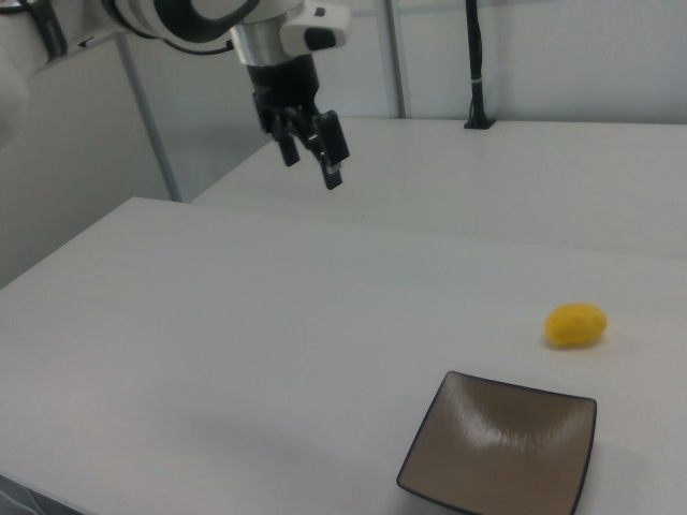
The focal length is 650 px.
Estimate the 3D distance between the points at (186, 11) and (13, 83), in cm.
16.3
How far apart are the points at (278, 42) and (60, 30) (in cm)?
21.0
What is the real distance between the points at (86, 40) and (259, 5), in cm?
17.6
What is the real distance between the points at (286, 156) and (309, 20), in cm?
21.4
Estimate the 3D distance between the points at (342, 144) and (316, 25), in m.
0.14
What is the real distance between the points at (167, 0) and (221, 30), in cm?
6.0
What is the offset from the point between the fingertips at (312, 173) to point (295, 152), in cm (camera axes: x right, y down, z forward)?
-2.4, -3.0, 2.4
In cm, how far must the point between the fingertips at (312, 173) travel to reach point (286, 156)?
4.7
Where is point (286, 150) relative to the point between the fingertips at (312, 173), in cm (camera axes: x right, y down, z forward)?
-3.6, -3.1, 1.3
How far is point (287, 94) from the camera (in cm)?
72.3
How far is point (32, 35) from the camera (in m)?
0.60
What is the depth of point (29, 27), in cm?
59.4
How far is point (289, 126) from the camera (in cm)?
76.4
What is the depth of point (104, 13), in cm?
64.8
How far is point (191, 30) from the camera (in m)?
0.60
